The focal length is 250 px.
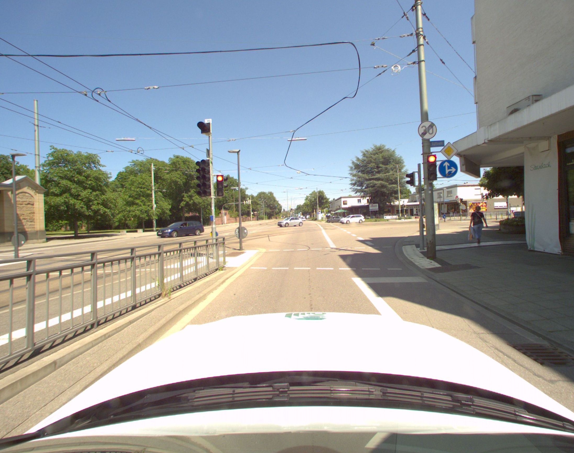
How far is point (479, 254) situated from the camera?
7945 mm

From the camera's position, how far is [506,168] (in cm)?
1285

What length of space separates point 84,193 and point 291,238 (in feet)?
72.1

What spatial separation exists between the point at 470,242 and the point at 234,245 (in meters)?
11.7

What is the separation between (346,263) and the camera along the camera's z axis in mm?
8103

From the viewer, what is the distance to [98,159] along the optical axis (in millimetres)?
30639

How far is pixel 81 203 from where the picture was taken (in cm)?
2566

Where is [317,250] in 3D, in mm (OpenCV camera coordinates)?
(1385, 1062, 11294)

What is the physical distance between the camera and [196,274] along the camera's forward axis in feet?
20.1

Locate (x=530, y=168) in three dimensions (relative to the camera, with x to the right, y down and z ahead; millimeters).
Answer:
(7467, -1749, 7274)

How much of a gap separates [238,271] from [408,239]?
10.5 m

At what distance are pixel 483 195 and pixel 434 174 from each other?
10.1 metres

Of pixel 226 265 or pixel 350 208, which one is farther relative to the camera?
pixel 350 208

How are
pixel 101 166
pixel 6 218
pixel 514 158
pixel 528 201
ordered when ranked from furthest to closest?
pixel 101 166, pixel 6 218, pixel 514 158, pixel 528 201

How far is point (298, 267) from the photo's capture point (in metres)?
7.82

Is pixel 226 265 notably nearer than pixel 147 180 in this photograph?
Yes

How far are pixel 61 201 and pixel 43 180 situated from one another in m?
3.68

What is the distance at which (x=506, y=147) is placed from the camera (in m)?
7.70

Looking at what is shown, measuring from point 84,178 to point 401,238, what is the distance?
3148 cm

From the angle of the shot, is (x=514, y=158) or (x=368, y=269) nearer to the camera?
(x=368, y=269)

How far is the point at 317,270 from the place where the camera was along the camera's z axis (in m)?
7.42

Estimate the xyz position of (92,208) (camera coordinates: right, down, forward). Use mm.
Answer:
(-19310, -1833, 26602)

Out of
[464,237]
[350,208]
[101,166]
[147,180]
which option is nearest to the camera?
[464,237]
